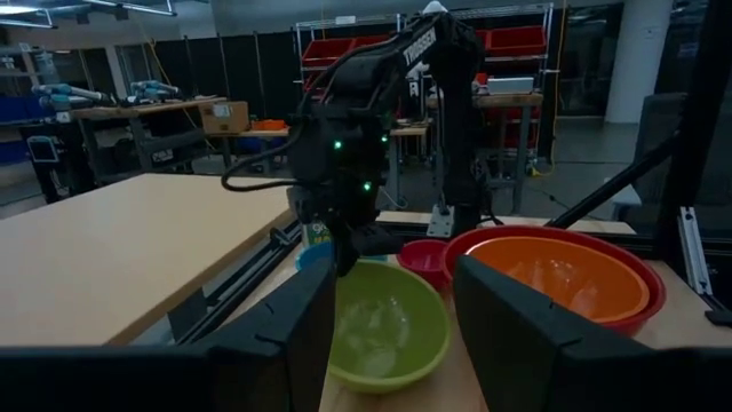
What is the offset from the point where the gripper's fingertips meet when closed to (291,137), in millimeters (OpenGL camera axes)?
(-94, 97, -294)

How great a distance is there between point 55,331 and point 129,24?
5.585 metres

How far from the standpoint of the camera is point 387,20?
11.658 feet

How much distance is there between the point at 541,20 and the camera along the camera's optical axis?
137.11 inches

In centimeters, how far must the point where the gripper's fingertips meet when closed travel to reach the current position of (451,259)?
44.2

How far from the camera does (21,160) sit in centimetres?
346.0

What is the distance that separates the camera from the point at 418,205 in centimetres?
314.1

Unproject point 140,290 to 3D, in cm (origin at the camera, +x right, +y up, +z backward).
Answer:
(-37.9, -13.4, -60.8)

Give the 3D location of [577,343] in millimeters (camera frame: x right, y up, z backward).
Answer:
(34, -22, -59)

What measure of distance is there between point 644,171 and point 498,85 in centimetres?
204.8

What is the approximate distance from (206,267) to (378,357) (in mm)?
372

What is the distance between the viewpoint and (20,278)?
0.663m

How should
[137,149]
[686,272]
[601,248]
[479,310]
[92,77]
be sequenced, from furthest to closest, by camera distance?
1. [92,77]
2. [137,149]
3. [686,272]
4. [601,248]
5. [479,310]

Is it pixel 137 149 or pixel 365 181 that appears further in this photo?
pixel 137 149

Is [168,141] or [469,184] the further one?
[168,141]

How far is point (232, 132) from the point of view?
9.572 ft

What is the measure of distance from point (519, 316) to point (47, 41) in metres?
6.475

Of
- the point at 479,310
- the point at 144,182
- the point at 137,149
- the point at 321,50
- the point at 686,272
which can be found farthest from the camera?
the point at 321,50

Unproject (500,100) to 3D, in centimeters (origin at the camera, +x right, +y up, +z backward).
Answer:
(87.6, 72.6, -245.0)

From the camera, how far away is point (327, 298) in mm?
86

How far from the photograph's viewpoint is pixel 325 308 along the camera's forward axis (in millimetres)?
84

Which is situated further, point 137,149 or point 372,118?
point 137,149

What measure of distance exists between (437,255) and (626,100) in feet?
16.952

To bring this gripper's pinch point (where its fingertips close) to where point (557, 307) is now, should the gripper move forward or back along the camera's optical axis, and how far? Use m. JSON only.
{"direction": "back", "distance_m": 0.036}

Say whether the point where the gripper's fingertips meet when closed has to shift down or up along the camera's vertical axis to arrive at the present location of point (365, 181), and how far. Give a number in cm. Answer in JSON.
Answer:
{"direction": "up", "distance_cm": 5.2}

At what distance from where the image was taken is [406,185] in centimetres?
356.8

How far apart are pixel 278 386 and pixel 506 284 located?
0.182 ft
